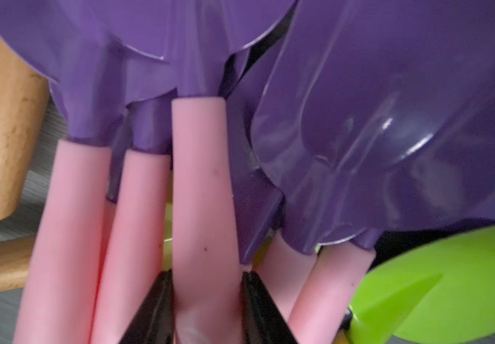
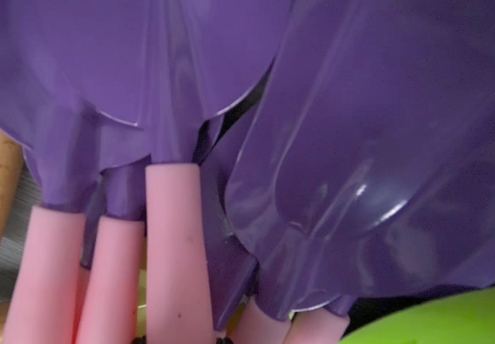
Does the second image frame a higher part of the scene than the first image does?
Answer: yes
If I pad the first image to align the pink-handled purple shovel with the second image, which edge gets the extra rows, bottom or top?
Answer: top
